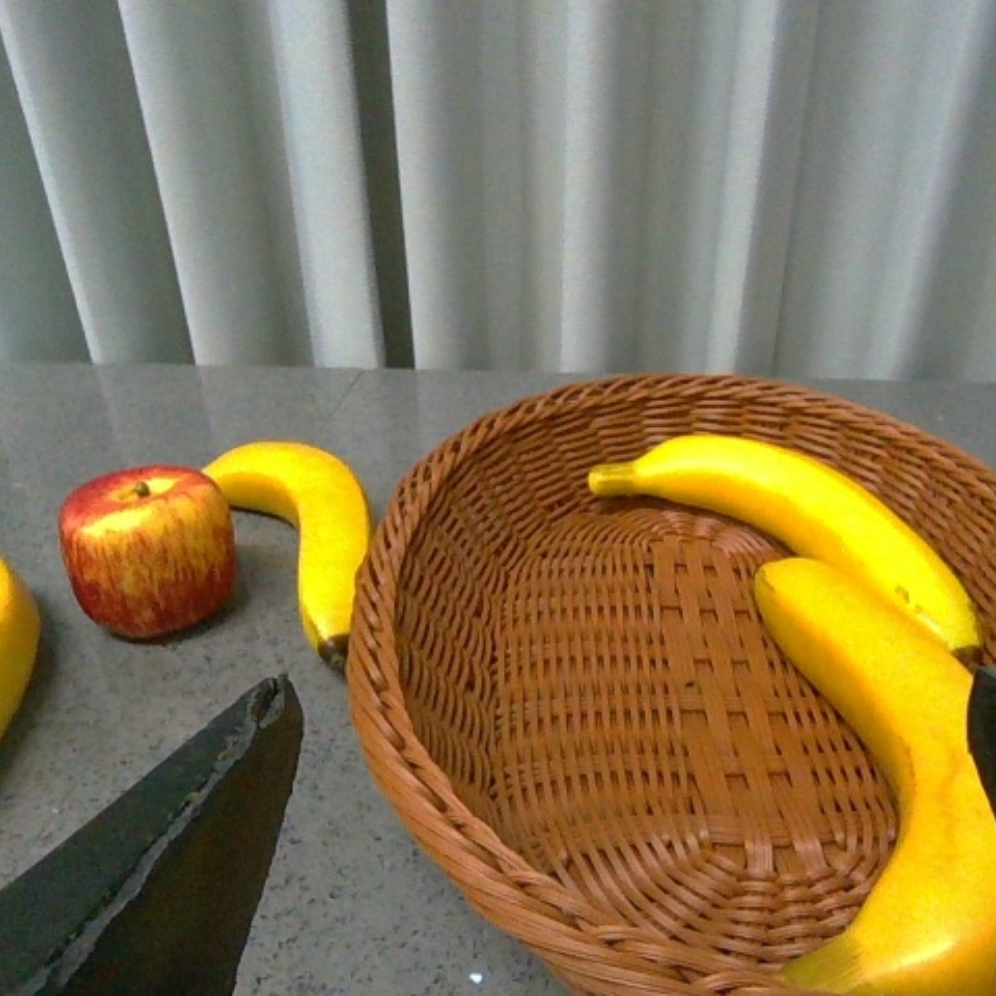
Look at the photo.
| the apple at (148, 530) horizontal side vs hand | left |
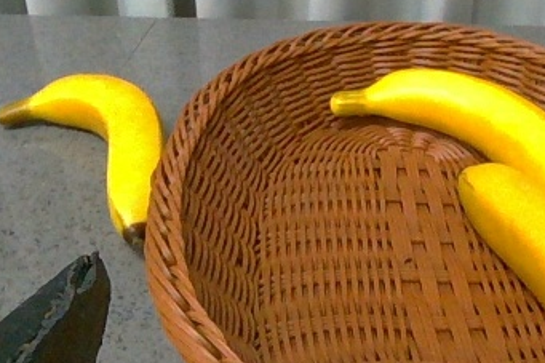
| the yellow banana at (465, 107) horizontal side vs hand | right |
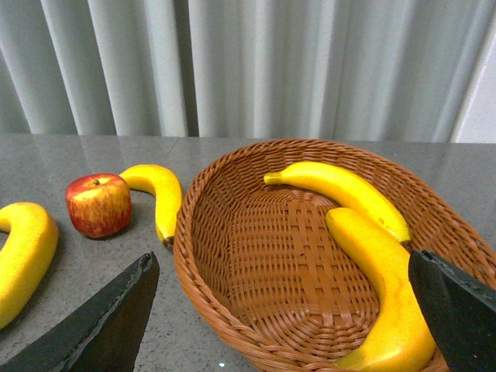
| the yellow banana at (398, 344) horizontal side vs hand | right |
